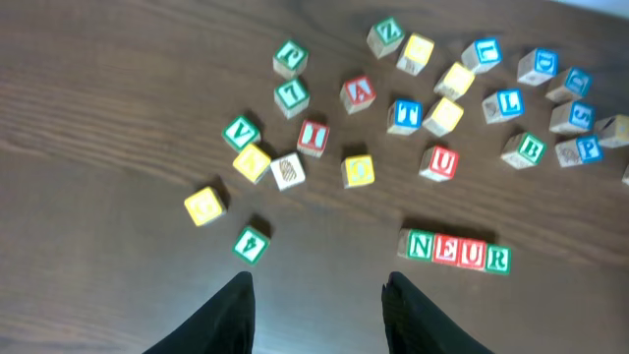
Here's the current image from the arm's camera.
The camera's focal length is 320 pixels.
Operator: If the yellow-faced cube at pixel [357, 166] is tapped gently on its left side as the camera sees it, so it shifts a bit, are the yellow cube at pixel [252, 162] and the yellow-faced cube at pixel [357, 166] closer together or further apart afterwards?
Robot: Further apart.
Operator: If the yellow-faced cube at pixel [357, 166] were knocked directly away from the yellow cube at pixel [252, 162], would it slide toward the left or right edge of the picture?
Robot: Right.
